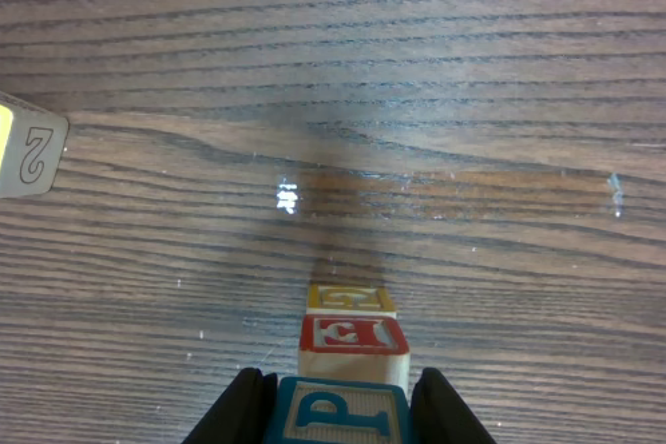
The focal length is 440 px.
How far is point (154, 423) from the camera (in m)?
0.181
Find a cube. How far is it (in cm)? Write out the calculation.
Location: (341, 436)
Opposite edges: (268, 429), (411, 429)
Size in pixels = 411 - 268 = 143 px
Real size ≈ 2.7 cm
Distance = focal length × real size / size in pixels = 440 × 2.7 / 143 = 8.3 cm
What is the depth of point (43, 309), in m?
0.172
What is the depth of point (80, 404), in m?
0.180
